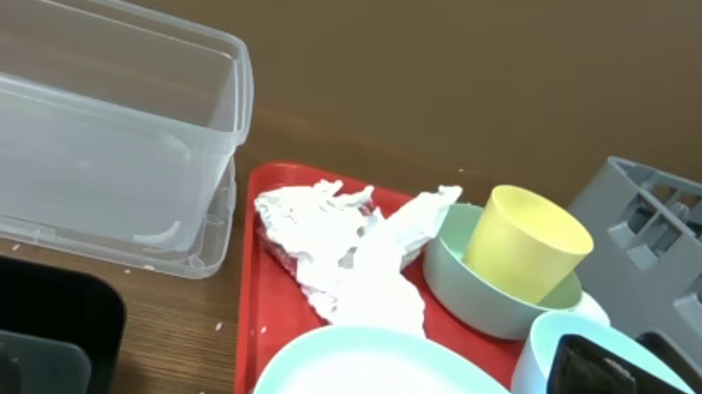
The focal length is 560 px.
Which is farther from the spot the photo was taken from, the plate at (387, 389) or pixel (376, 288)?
Pixel (376, 288).

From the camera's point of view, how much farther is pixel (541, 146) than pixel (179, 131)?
About 16.5 inches.

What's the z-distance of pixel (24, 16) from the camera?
About 16.1 inches.

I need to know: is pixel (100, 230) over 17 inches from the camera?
Nope.

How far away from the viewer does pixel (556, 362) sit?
About 3.9 inches.

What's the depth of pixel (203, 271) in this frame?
About 13.8 inches.

